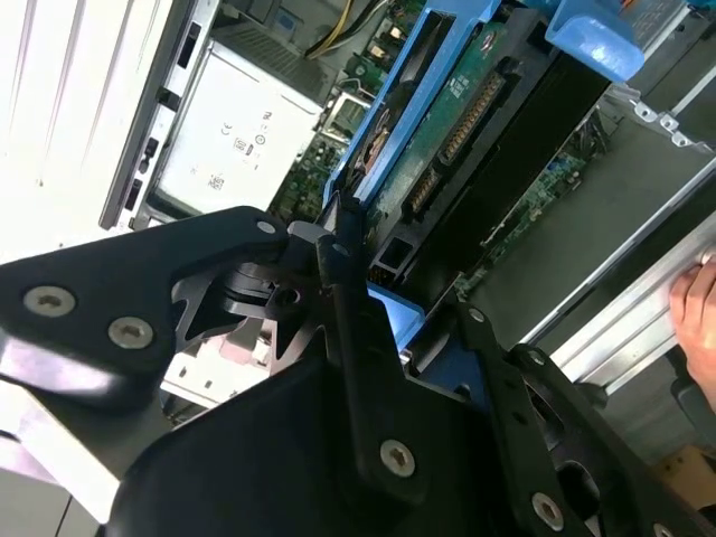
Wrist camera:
The z-distance from the camera to the spot at column 454, row 266 is 13 cm.
The estimated depth of the spot at column 661, row 100 from the camera is 39 cm.
The distance separating the spot at column 661, row 100 and the spot at column 454, row 266 is roughly 39 cm.
